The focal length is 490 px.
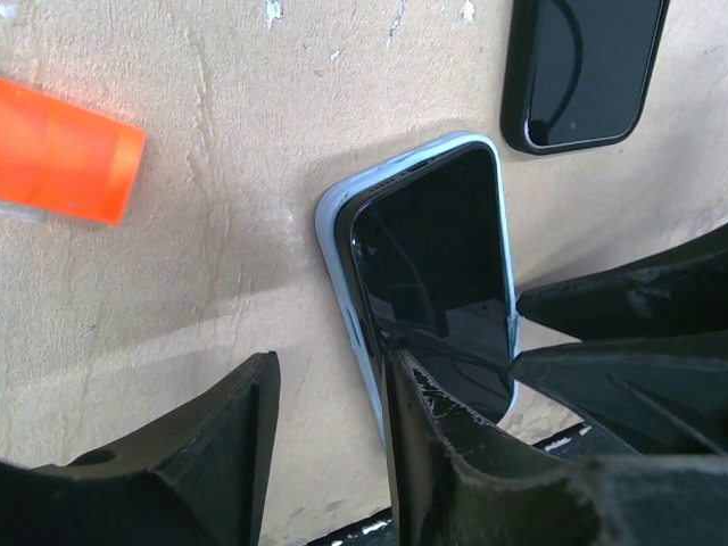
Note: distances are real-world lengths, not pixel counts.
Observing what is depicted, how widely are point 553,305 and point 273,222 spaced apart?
13.4 cm

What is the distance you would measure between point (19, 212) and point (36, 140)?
0.027 metres

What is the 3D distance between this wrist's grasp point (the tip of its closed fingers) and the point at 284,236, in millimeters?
46

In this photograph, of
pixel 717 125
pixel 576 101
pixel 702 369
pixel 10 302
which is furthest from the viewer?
pixel 717 125

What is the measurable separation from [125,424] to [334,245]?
0.304 ft

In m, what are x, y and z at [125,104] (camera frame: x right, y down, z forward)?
(-0.063, -0.044, 0.128)

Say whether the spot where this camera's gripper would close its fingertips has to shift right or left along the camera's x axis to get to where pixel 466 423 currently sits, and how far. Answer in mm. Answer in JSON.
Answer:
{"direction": "right", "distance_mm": 28}

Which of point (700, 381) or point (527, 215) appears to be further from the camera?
point (527, 215)

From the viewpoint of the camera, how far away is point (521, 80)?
0.585 feet

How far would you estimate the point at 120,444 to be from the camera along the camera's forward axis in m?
0.079

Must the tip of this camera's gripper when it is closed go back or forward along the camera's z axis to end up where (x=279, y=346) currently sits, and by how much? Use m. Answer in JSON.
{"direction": "forward", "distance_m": 0.033}

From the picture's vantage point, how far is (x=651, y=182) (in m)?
0.260

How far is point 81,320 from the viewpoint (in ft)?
0.467

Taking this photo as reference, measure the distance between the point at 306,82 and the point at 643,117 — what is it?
6.94 inches

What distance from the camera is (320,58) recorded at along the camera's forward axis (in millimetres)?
149

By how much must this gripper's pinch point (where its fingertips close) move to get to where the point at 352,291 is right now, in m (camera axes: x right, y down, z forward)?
(0.005, -0.020, 0.027)

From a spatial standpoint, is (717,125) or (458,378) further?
(717,125)

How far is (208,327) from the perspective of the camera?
0.163 m

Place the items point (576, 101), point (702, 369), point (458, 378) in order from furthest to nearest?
point (458, 378), point (576, 101), point (702, 369)

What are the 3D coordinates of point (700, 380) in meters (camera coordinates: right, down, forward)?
(0.115, 0.037, 0.167)

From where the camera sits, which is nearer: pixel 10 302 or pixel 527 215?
pixel 10 302

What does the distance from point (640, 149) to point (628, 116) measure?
40 mm

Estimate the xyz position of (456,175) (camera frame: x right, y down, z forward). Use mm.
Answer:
(33, -35, 177)

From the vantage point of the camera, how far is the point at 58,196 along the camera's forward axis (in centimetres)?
11.4

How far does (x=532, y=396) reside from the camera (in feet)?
0.923

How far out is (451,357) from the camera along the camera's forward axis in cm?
21.1

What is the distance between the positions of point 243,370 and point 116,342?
0.180 feet
